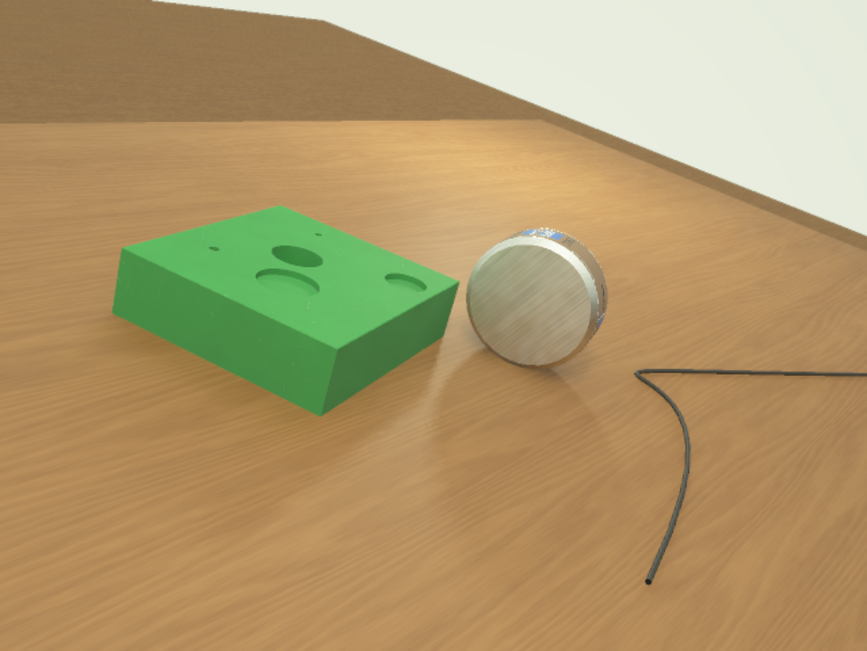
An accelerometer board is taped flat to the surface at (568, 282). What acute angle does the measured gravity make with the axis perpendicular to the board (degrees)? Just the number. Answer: 90
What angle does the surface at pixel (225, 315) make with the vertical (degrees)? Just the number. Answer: 0
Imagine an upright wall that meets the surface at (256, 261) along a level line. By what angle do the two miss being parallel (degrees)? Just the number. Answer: 90
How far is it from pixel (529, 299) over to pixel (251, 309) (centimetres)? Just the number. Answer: 18
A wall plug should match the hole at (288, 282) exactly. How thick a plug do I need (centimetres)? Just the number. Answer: 4
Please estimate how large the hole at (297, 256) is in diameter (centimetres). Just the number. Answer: 3
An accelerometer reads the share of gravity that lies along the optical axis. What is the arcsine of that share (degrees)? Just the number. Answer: 23
